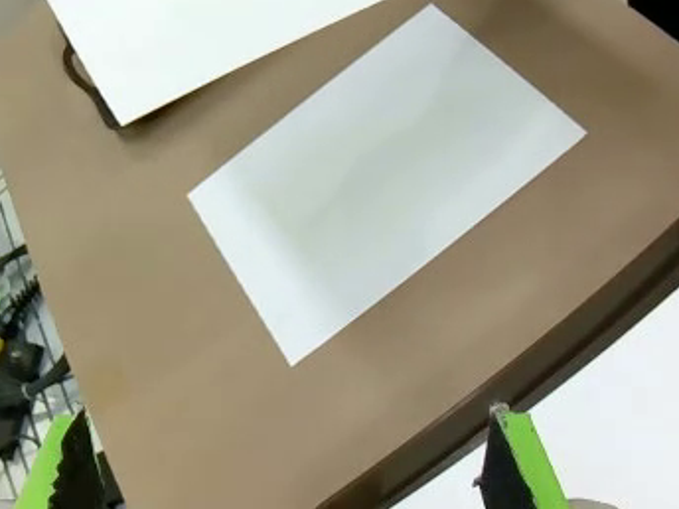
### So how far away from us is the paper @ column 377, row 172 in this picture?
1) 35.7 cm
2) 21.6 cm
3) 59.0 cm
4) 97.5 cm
3

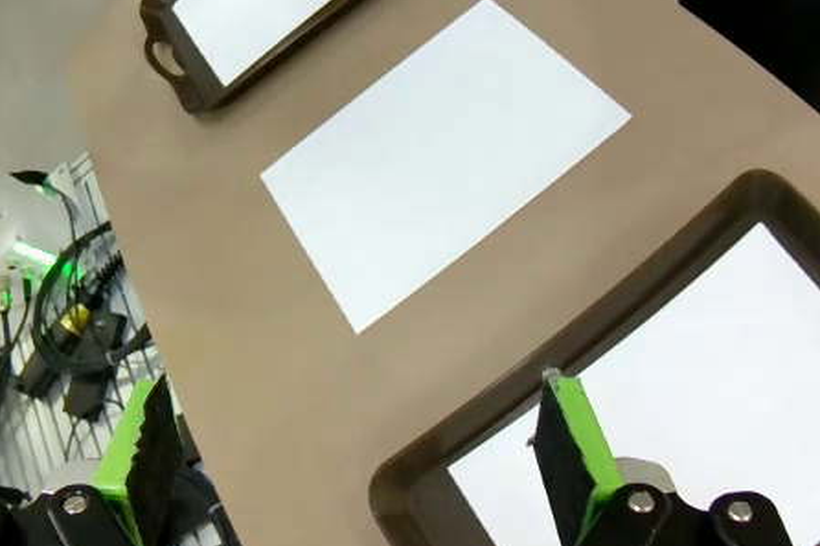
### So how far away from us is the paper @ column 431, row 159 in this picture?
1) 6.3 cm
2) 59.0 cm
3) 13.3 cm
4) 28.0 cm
2

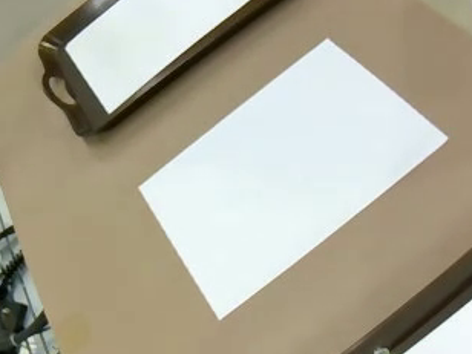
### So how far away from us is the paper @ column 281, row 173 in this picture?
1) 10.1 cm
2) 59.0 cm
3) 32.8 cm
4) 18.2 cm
2

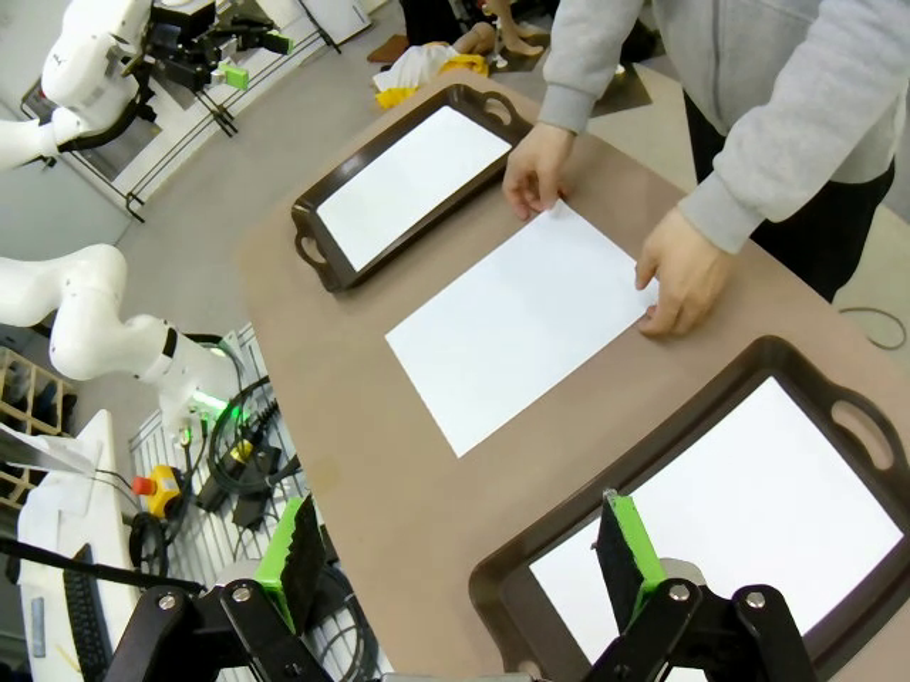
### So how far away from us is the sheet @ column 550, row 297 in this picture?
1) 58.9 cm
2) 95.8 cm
1

